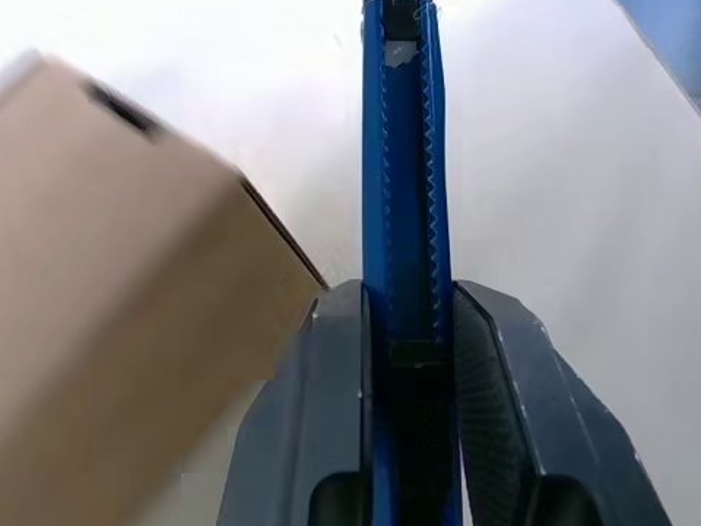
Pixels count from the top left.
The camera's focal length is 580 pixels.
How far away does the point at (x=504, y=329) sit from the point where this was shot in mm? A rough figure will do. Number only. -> 73
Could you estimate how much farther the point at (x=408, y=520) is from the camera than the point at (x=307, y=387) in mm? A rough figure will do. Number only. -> 21
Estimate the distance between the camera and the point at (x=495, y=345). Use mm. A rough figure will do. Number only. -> 71
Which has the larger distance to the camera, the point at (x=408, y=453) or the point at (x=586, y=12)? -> point at (x=586, y=12)
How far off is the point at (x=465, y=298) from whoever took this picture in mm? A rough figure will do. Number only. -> 86
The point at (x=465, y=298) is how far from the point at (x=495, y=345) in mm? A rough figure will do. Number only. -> 16
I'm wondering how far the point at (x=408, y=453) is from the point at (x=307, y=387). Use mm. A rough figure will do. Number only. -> 29
